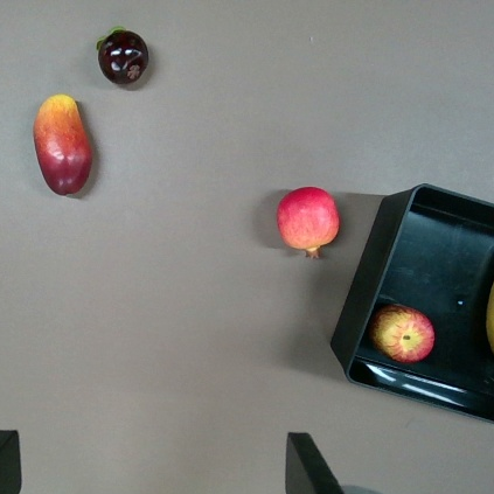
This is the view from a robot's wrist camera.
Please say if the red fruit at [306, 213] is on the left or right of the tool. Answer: right
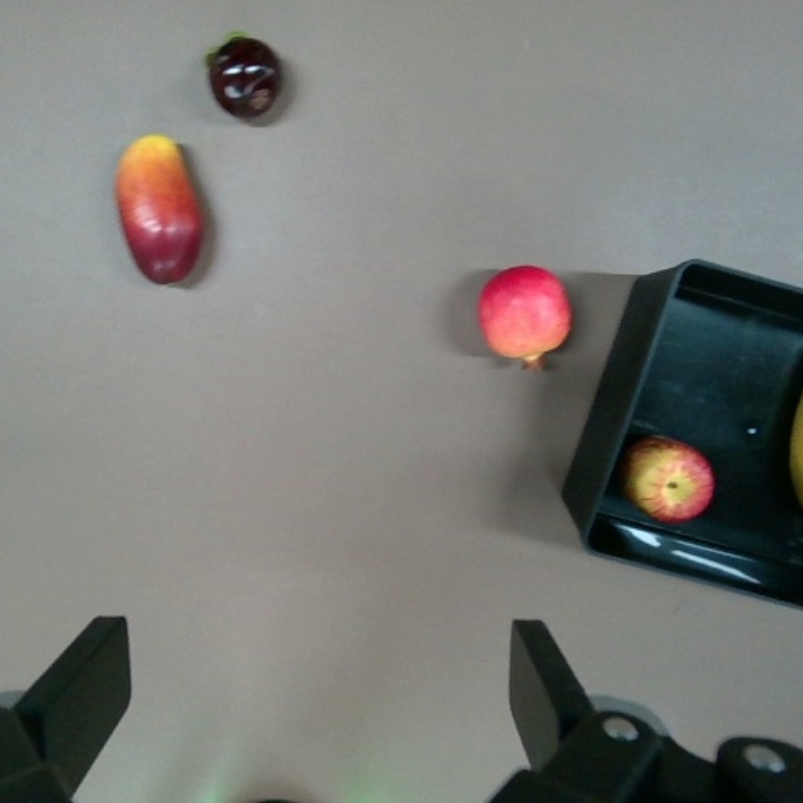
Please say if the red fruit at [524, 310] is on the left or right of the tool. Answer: right
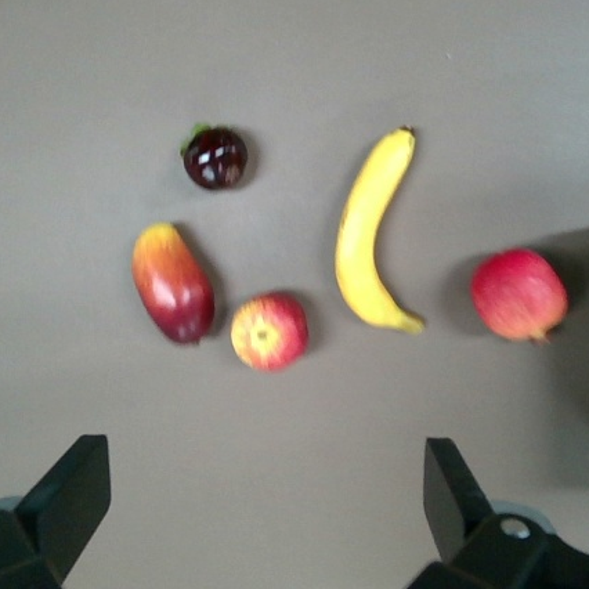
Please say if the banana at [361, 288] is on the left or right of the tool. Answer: right
